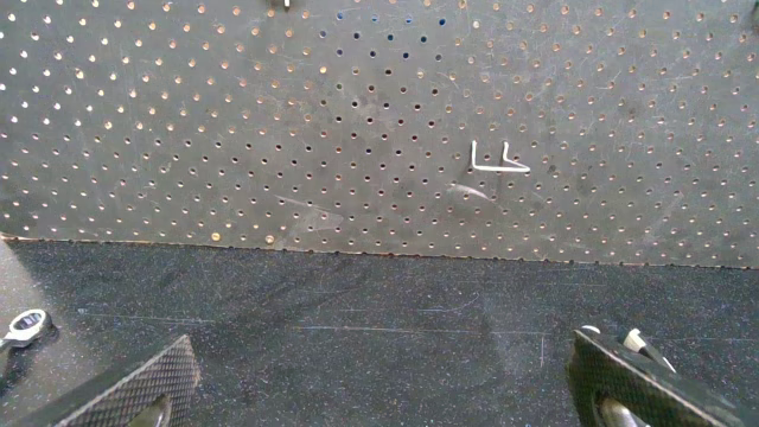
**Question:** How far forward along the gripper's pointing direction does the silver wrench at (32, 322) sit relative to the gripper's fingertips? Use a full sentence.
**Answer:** Projected onto the approach axis, the distance from the fingertips to the silver wrench at (32, 322) comes to 123 millimetres.

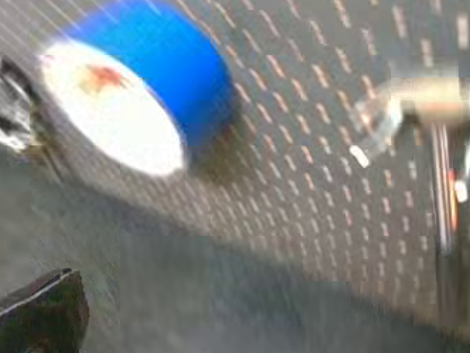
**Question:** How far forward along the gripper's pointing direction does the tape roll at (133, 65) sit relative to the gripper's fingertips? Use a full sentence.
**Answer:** Projected onto the approach axis, the distance from the fingertips to the tape roll at (133, 65) comes to 137 millimetres.

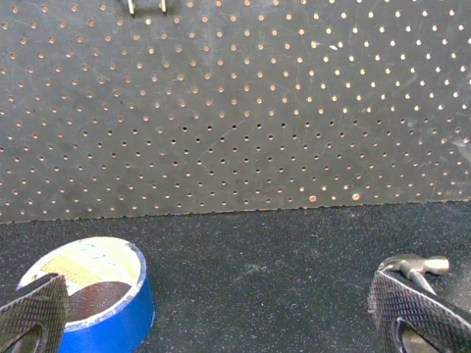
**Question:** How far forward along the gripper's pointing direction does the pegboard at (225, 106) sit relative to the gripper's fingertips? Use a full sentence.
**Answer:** Projected onto the approach axis, the distance from the fingertips to the pegboard at (225, 106) comes to 241 millimetres.

